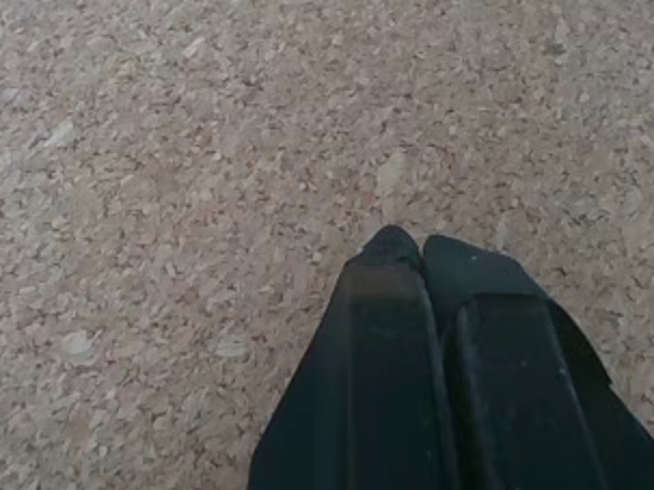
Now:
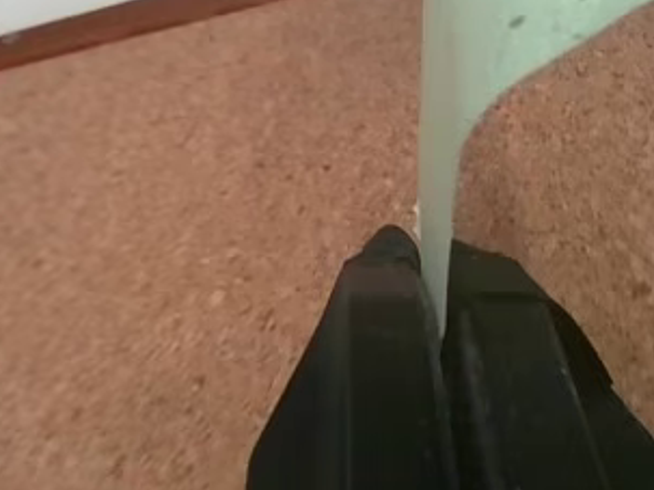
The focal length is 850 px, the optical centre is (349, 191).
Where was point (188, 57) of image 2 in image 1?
out of view
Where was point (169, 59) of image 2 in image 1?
out of view
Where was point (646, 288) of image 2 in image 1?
[559, 57]
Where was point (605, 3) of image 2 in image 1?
moved
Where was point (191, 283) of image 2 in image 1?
out of view
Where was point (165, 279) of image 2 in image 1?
out of view
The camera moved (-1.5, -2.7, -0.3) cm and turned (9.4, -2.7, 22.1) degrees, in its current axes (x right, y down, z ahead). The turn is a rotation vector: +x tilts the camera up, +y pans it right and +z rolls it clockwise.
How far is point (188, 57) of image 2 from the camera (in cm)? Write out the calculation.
Match in image 1: out of view, so can't triangulate
Depth by eye ≈ 23.2 cm
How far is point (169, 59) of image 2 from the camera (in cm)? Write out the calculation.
Match in image 1: out of view, so can't triangulate
Depth by eye ≈ 23.4 cm
